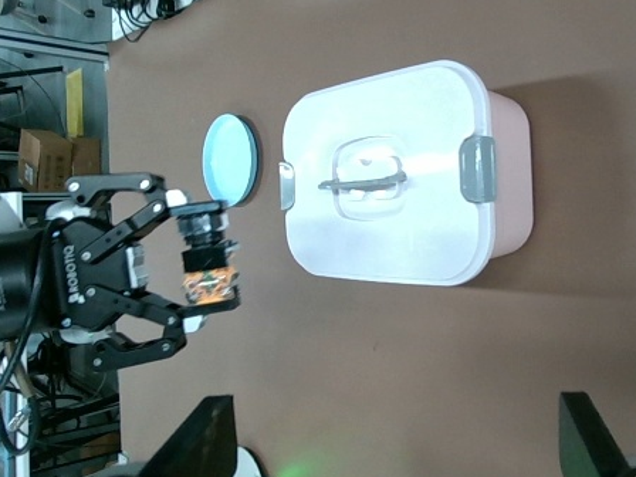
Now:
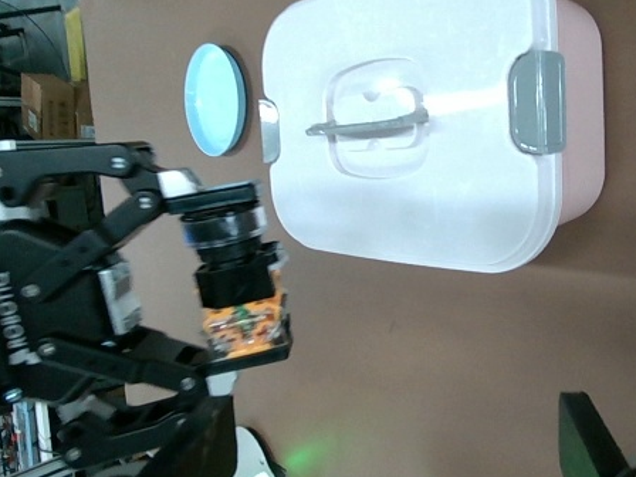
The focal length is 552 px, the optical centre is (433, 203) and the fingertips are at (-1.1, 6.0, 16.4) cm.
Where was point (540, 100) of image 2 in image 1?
[479, 167]
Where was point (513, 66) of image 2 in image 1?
[462, 145]
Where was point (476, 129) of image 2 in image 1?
[439, 186]
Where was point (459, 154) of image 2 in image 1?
[427, 202]
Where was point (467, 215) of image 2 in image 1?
[432, 244]
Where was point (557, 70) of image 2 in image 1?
[490, 148]
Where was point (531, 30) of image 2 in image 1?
[473, 122]
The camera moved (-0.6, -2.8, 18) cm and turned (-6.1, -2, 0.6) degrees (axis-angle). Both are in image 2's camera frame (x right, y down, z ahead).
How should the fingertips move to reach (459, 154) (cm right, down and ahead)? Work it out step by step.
Match in image 1: (427, 202)
Lens distortion: small, but the point shifts too little to triangulate reliably
Depth by eye ≈ 40.2 cm
Right of the camera = (x − centre x) × depth ÷ focal length = (459 − 433) × 40.2 ÷ 552 = 1.9 cm
Down from the camera = (y − centre y) × depth ÷ focal length = (154 − 203) × 40.2 ÷ 552 = -3.6 cm
Offset = (right, down, depth) − fingertips = (1.9, -3.6, 40.2) − (-1.1, 6.0, 16.4) = (3.0, -9.6, 23.8) cm
Would the fingertips close on that exact spot? no
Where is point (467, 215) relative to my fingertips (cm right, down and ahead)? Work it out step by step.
Match in image 1: (432, 244)
Lens distortion: small
With the camera's turn undone = (432, 244) rotated by (6.1, 2, -0.6) degrees = (451, 185)
Parallax in y = 185 − 215 = -30 px
Pixels from centre = 185 − 203 = -18 px
Depth = (focal length × move down − pixels from centre × move ahead) ÷ parallax = (552 × (-2.8) − (-18) × 18) ÷ (-30) = (-1545.6 − (-324)) ÷ (-30) = -1221.6 ÷ (-30) = 40.7 cm
Right of the camera = (x − centre x) × depth ÷ focal length = (467 − 433) × 40.7 ÷ 552 = 2.5 cm
Down from the camera = (y − centre y) × depth ÷ focal length = (215 − 203) × 40.7 ÷ 552 = 0.9 cm
Offset = (right, down, depth) − fingertips = (2.5, 0.9, 40.7) − (-1.1, 6.0, 16.4) = (3.6, -5.1, 24.3) cm
Would the fingertips close on that exact spot? no
